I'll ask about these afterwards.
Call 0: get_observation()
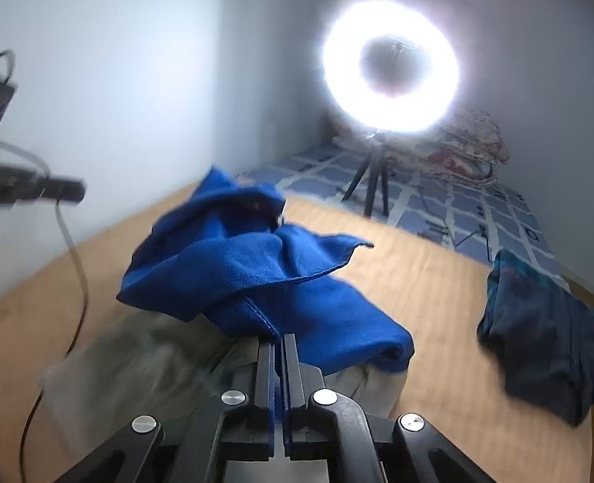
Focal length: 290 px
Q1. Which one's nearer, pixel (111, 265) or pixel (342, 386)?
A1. pixel (342, 386)

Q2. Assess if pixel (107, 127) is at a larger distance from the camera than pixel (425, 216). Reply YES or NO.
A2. NO

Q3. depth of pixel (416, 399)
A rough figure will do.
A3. about 0.25 metres

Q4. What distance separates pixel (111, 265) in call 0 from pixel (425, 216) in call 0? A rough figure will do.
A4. about 0.70 metres

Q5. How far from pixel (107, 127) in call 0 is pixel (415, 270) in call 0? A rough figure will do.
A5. about 0.64 metres

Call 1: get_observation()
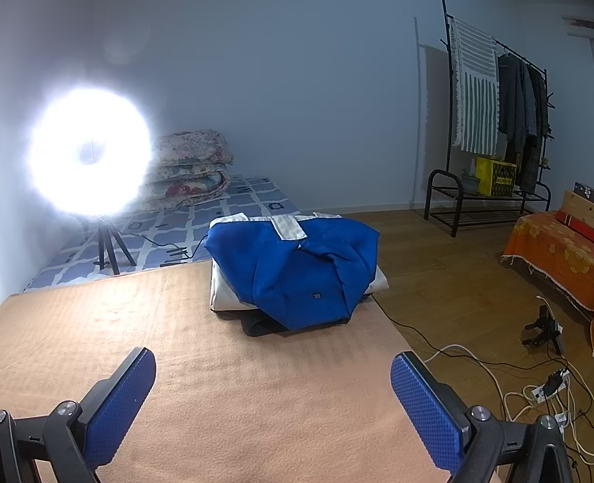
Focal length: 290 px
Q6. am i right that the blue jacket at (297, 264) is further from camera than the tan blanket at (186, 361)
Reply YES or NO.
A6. YES

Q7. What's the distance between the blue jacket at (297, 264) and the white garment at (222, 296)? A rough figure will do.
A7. about 0.14 metres

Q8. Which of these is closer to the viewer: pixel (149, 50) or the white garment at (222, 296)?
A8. the white garment at (222, 296)

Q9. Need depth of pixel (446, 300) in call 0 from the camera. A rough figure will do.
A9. about 0.39 metres

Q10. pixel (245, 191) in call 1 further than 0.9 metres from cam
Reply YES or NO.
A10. YES

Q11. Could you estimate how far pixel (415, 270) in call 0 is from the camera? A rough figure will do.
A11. about 0.46 metres

